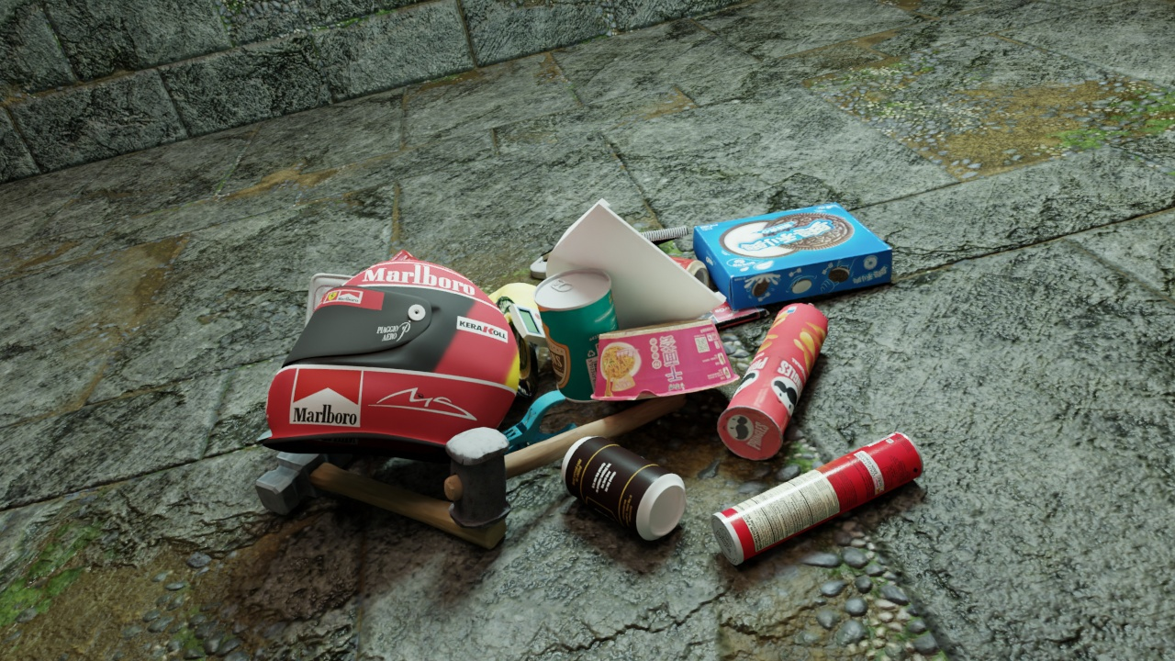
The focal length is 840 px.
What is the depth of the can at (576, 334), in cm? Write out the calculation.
Opposite edges: (559, 273), (591, 399)
Real size across the view ≈ 16.8 cm
Size in the image = √((591 - 559)² + (399 - 273)²) = 130 px
Distance from the camera = focal length · real size / size in the image = 840 · 16.8 / 130 = 108.6 cm
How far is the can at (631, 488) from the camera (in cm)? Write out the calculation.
Opposite edges: (567, 451), (680, 519)
Real size across the view ≈ 13.9 cm
Size in the image = √((680 - 567)² + (519 - 451)²) = 132 px
Distance from the camera = focal length · real size / size in the image = 840 · 13.9 / 132 = 88.5 cm
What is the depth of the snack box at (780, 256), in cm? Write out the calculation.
Opposite edges: (710, 277), (889, 246)
Real size across the view ≈ 26.9 cm
Size in the image = √((889 - 710)² + (277 - 246)²) = 182 px
Distance from the camera = focal length · real size / size in the image = 840 · 26.9 / 182 = 124.2 cm
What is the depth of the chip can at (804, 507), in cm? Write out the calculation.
Opposite edges: (718, 542), (915, 447)
Real size across the view ≈ 21.6 cm
Size in the image = √((915 - 718)² + (542 - 447)²) = 219 px
Distance from the camera = focal length · real size / size in the image = 840 · 21.6 / 219 = 82.8 cm
